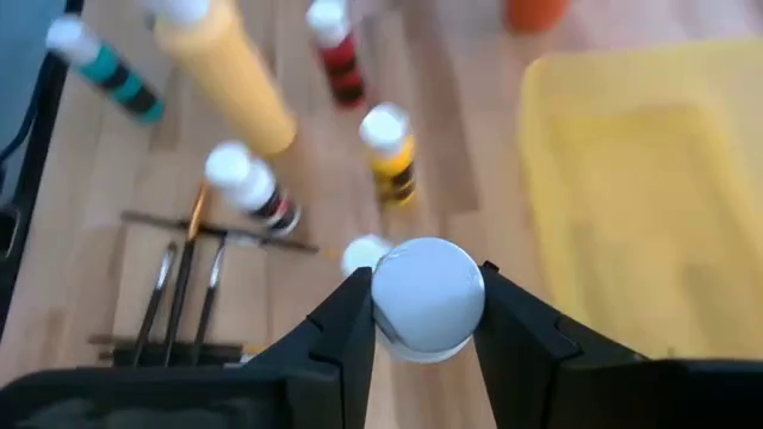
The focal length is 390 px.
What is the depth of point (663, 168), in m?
0.32
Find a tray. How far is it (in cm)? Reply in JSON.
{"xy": [644, 192], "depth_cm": 31.2}
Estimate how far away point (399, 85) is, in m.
0.37
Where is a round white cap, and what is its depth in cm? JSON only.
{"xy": [428, 292], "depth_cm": 8.8}
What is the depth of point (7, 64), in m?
0.42
